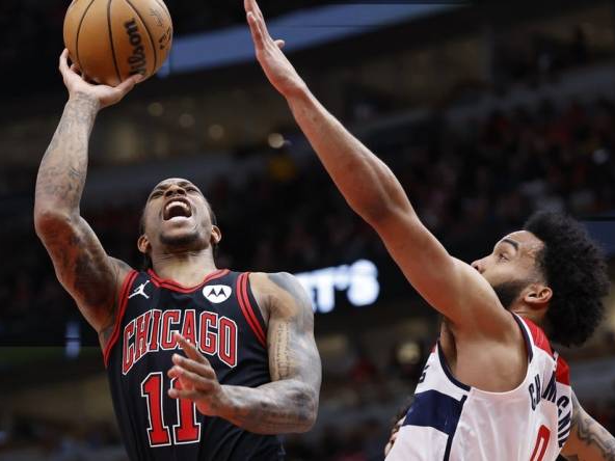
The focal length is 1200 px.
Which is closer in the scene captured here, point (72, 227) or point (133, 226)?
point (72, 227)

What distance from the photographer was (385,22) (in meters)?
23.5

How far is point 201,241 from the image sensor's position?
16.1 ft

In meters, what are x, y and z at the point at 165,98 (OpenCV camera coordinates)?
(-3.19, -2.98, 26.89)

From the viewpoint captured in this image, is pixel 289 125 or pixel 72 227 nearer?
pixel 72 227

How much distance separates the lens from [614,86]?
65.9ft

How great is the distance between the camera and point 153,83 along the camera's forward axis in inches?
1039

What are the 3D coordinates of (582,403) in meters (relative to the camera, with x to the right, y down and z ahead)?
(3.48, 2.19, 15.26)

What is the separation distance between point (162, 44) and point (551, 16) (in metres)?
18.7

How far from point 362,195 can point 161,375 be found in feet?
3.75

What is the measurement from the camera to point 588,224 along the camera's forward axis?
15582 millimetres

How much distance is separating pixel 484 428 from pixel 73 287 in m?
1.68

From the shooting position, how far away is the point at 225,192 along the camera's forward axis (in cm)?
2254

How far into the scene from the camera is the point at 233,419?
3.92m

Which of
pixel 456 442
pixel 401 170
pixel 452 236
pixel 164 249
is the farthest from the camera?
pixel 401 170

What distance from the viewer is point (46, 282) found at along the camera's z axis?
2106 centimetres

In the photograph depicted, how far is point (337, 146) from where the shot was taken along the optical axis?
3.86 metres

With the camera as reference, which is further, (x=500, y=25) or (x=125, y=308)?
(x=500, y=25)

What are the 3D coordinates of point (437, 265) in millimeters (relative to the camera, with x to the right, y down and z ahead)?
(431, 115, 3970)

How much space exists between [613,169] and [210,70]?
37.1 ft

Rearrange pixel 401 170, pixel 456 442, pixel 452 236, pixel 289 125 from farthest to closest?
pixel 289 125 > pixel 401 170 > pixel 452 236 > pixel 456 442

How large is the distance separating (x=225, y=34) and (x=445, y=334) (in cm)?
2118

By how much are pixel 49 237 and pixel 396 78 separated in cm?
2110
